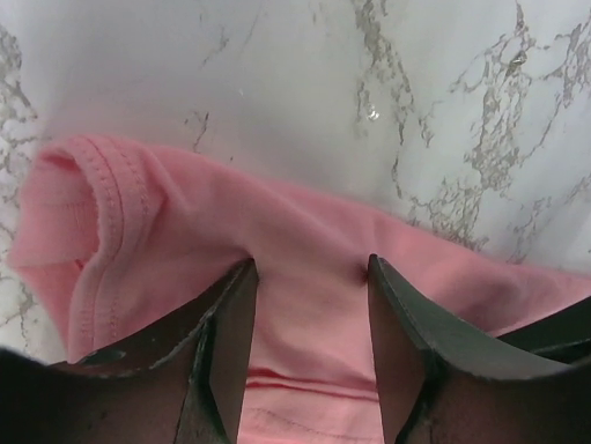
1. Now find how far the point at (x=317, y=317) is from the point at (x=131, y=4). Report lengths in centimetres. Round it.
11 cm
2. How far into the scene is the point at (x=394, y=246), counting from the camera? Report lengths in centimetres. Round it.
17 cm
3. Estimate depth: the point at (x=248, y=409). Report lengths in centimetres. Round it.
17 cm
